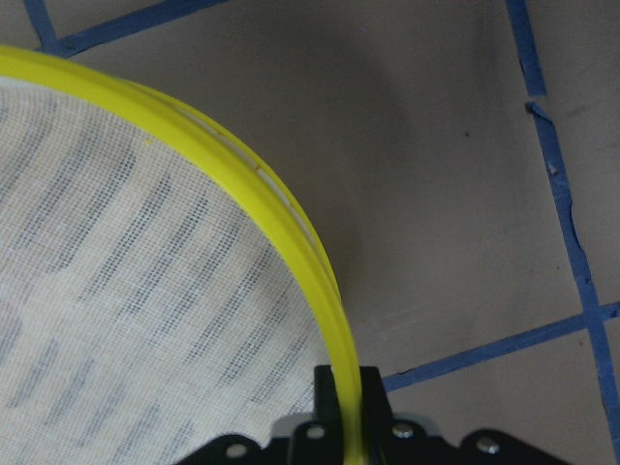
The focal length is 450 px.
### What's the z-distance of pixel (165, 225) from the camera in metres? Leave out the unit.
0.15

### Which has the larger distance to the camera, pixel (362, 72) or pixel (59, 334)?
pixel (362, 72)

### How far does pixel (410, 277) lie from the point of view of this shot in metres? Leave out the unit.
0.26

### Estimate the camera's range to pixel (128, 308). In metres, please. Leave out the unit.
0.16

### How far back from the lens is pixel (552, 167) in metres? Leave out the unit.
0.25

